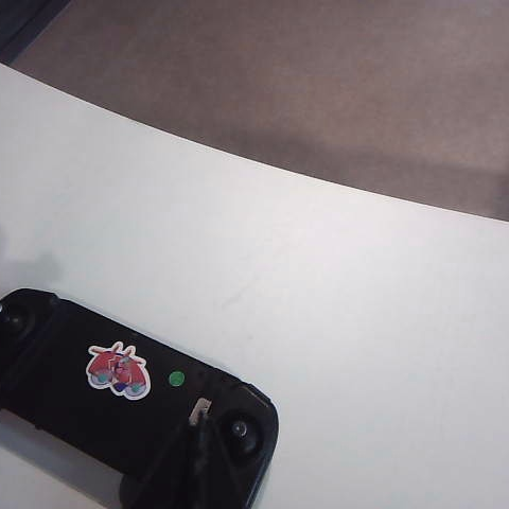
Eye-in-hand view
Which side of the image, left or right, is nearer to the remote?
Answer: Left
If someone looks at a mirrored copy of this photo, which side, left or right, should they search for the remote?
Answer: Right
